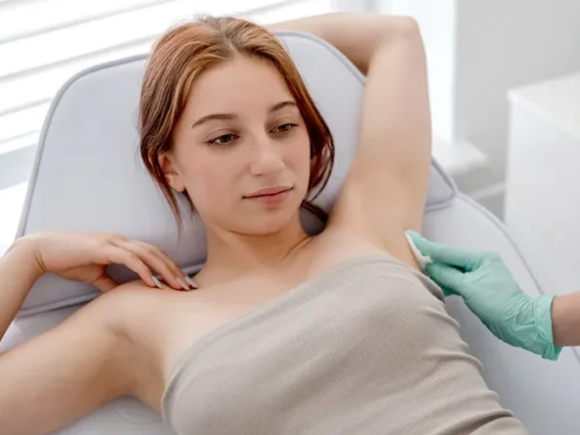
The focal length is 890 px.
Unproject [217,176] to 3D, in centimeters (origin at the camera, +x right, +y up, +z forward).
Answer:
(-10, 5, 118)

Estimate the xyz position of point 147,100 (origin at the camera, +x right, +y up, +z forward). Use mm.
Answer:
(-194, 160, 1227)

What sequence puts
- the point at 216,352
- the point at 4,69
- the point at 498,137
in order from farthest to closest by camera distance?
the point at 498,137 > the point at 4,69 > the point at 216,352

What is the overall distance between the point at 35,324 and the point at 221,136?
0.39 metres

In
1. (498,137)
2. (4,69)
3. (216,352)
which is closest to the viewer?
(216,352)

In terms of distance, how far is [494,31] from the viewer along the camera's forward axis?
2.00m

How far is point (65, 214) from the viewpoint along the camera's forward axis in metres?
1.30

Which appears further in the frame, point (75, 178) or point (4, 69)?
point (4, 69)

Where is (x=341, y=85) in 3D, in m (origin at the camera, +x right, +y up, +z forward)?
(0.08, 0.21, 1.41)

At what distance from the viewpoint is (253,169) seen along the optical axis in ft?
3.80

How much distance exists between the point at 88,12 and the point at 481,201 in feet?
3.49

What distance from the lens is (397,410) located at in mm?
1087

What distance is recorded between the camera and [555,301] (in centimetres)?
122

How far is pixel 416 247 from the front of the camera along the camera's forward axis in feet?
4.30

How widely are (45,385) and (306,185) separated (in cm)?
43

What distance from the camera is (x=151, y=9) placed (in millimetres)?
1843

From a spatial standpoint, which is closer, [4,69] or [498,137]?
[4,69]

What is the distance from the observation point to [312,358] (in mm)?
1094

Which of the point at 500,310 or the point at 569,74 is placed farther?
the point at 569,74

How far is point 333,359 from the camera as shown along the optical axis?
1.09 metres

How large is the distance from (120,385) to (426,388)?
1.37 feet

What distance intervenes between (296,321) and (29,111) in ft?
3.09

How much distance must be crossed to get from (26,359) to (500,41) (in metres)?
1.32
